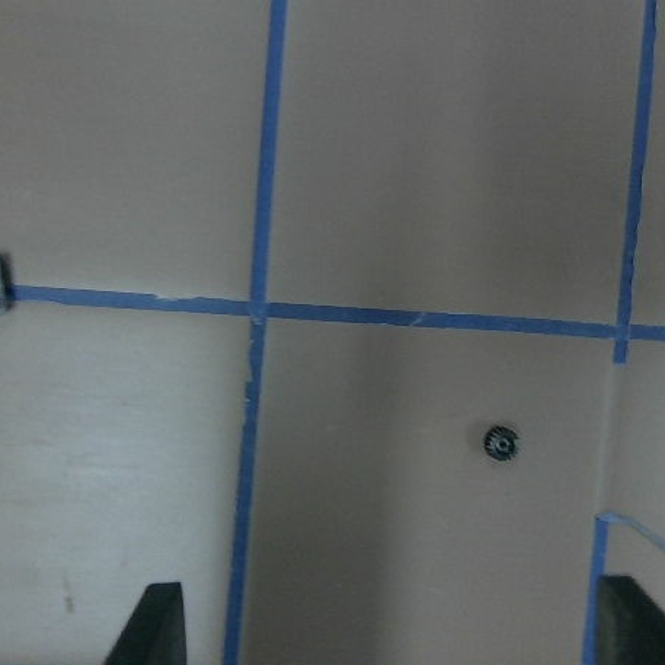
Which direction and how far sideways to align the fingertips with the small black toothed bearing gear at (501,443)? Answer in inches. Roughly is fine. right: 4
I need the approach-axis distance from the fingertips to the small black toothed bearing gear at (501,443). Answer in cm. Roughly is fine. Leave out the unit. 28
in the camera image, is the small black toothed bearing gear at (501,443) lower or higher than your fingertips higher
